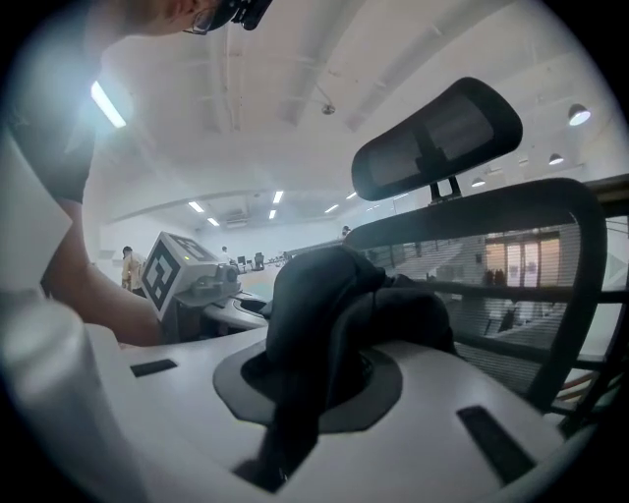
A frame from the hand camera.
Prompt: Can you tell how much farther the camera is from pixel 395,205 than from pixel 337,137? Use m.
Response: 1.95

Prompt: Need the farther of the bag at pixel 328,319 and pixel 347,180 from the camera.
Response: pixel 347,180

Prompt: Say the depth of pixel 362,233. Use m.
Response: 0.40

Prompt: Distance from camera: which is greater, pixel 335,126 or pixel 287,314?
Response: pixel 335,126

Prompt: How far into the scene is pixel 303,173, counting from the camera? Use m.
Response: 2.80

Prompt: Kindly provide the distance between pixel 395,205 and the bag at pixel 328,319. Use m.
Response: 5.97

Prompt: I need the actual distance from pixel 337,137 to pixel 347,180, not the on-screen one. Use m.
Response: 1.10

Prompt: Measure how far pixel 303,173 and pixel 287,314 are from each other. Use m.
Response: 3.16

